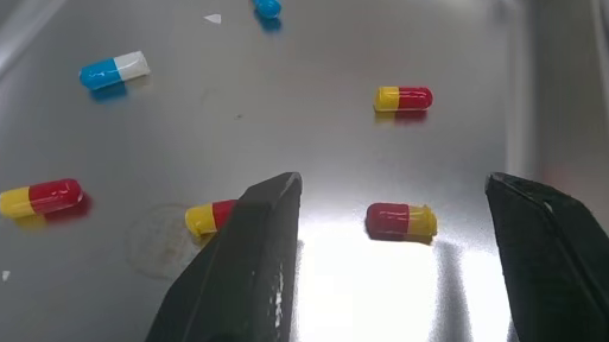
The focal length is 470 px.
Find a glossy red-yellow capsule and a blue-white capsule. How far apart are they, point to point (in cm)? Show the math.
Glossy red-yellow capsule: at (391, 97), depth ≈ 13.8 cm
Blue-white capsule: at (266, 5), depth ≈ 15.7 cm
Offset across the image ≈ 5.3 cm
Depth offset = 15.7 - 13.8 = 1.9 cm
Total distance = √(offset across the image² + depth offset²) = √(5.3² + 1.9²) = 5.6 cm
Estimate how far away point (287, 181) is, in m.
0.105
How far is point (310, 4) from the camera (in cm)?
16.5
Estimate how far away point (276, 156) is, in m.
0.128
